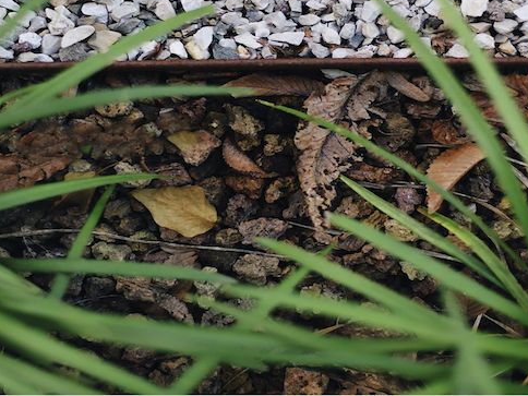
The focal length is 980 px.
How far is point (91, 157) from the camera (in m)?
0.701
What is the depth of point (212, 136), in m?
0.705
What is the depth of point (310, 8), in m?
0.741
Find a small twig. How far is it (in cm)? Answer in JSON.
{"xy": [130, 240], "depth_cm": 69.0}
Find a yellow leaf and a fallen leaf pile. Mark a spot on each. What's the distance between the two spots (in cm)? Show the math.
Yellow leaf: at (179, 208), depth ≈ 69.2 cm
Fallen leaf pile: at (332, 145), depth ≈ 69.0 cm
Gap across the image ≈ 11.6 cm
Depth gap = 69.2 - 69.0 = 0.2 cm
Straight-line distance = sqrt(gap across the image^2 + depth gap^2) = sqrt(11.6^2 + 0.2^2) = 11.6 cm
